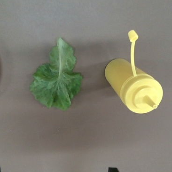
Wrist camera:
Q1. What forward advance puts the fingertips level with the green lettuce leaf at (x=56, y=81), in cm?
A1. around 27.6 centimetres

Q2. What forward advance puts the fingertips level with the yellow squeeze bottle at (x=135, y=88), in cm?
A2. around 13.0 centimetres

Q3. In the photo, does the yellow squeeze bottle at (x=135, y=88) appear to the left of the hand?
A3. no

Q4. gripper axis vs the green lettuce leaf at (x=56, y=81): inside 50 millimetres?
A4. no

